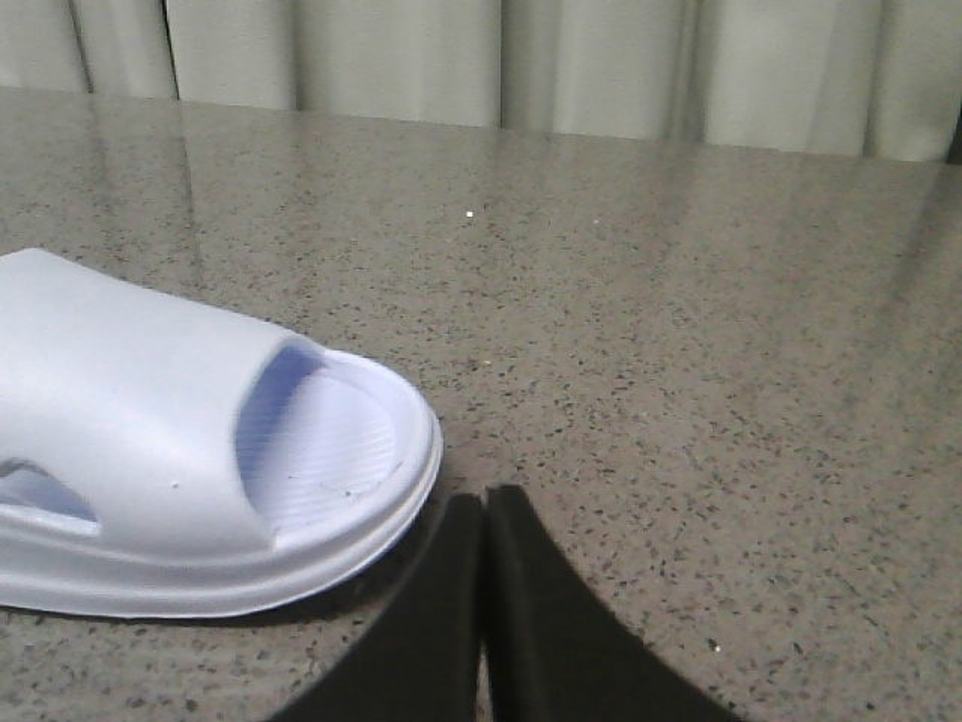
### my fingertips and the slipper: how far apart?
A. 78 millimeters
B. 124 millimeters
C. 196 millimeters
A. 78 millimeters

